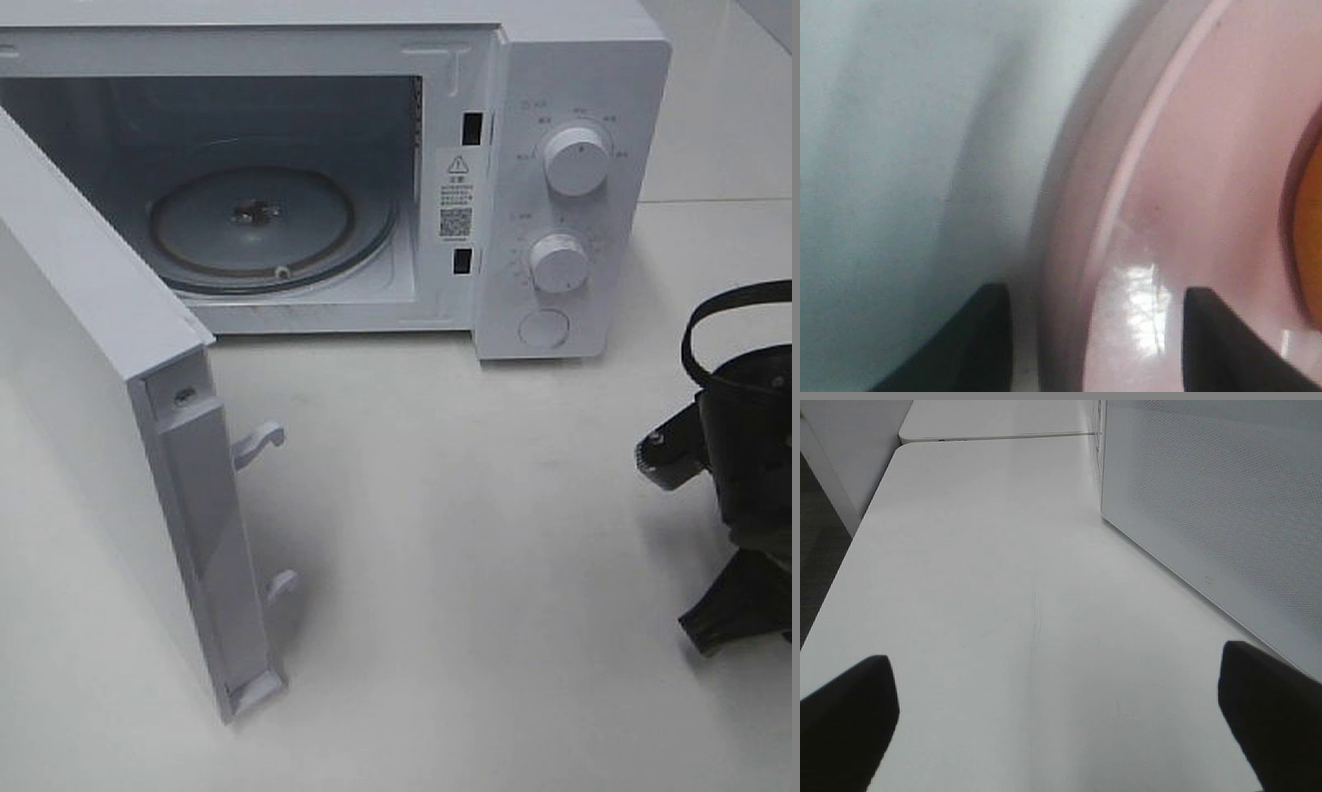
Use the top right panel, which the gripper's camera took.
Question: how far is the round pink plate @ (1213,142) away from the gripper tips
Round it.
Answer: Close to 2 inches.

